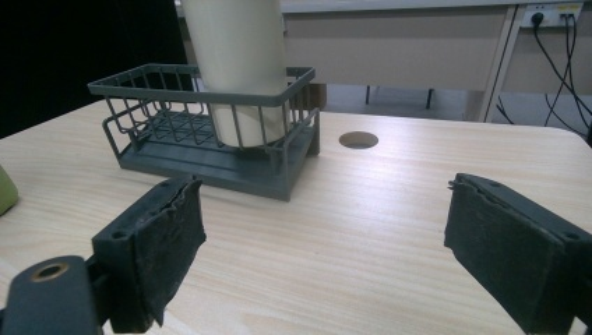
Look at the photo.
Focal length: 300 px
- Would pixel (328, 130) be more than 250mm from the camera in this shot? Return a boolean.
= True
- Tell me the distance between the camera and pixel (390, 175). (in millimeters)
= 320
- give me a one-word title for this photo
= tabletop
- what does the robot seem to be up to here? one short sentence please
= it seems to be putting something into a rack on a table, or taking it out.
- What's the range from the camera to pixel (330, 48)? (in millimeters)
= 1541
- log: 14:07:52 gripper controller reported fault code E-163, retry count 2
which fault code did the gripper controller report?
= fault code E-163
- depth from camera for the cream tumbler at (240, 63)
(in millimeters)
= 248
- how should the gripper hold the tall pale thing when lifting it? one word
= upright
